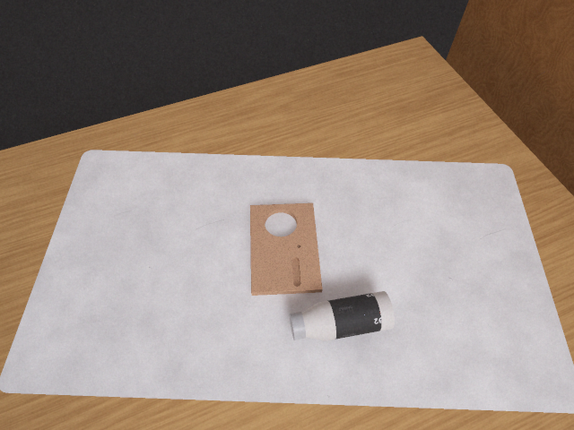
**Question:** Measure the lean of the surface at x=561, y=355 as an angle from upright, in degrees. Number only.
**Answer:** 90

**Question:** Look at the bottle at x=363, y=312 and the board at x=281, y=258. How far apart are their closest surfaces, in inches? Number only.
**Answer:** 1

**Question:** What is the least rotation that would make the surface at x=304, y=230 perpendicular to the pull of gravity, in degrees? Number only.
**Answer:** 0

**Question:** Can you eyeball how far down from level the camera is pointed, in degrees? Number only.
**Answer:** 57

